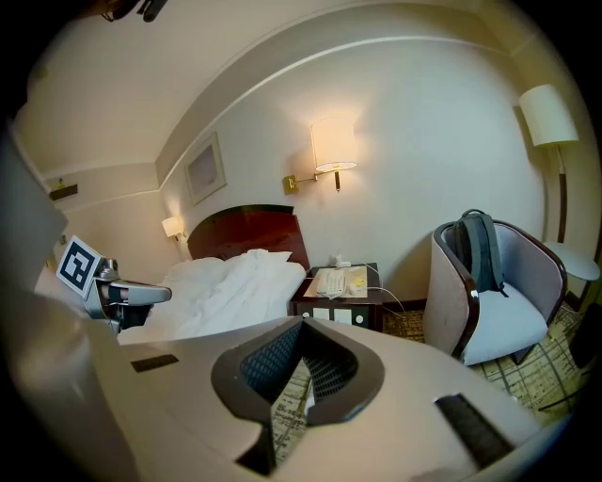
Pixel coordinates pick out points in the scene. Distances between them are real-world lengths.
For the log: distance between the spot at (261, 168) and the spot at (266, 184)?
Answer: 0.144 m.
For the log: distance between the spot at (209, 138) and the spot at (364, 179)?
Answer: 1.646 m.
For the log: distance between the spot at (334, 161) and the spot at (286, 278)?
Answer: 0.775 m.
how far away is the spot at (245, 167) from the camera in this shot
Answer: 1.136 m.
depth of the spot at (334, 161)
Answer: 0.668 m.
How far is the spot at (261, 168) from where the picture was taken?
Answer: 1.081 m.
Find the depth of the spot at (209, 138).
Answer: 1.186 m.
